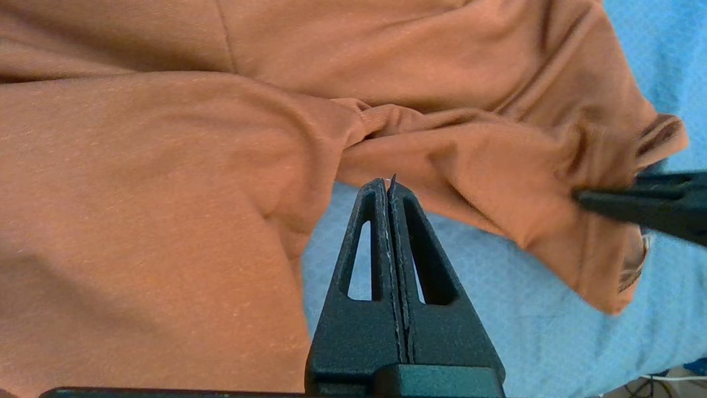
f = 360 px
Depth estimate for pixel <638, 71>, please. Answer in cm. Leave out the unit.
28.1

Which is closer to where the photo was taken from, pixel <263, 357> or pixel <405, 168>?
pixel <263, 357>

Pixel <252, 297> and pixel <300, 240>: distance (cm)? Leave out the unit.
3.9

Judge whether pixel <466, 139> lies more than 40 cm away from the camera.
No

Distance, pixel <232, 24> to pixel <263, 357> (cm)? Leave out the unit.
15.6

